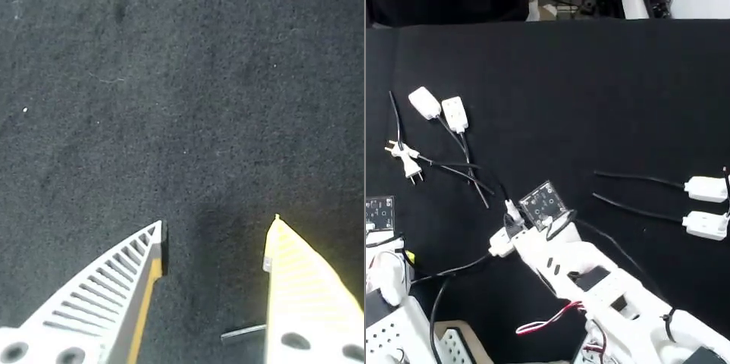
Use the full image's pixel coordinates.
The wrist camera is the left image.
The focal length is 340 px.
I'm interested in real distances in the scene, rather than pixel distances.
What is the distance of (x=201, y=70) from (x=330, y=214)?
7.6cm

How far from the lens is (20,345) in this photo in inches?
2.86

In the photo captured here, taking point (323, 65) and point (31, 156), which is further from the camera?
point (31, 156)

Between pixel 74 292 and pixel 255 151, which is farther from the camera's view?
pixel 255 151

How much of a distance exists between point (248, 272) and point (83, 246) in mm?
72

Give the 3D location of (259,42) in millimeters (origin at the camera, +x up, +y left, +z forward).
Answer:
(56, -31, 137)

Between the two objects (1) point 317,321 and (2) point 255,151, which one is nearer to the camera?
(1) point 317,321

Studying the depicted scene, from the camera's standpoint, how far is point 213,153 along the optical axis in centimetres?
14.0

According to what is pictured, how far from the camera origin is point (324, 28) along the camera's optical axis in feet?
0.430

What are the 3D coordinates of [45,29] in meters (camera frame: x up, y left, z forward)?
(0.071, 0.064, 0.161)

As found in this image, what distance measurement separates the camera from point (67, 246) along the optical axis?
155 mm

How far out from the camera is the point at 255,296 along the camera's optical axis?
0.441ft

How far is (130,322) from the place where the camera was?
87 mm

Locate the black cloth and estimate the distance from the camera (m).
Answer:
(177, 115), 0.144 m

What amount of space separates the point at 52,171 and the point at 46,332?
9.5 cm

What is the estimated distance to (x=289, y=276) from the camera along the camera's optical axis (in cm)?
9.6

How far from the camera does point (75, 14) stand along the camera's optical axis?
0.157 metres

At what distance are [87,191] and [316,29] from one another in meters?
0.115
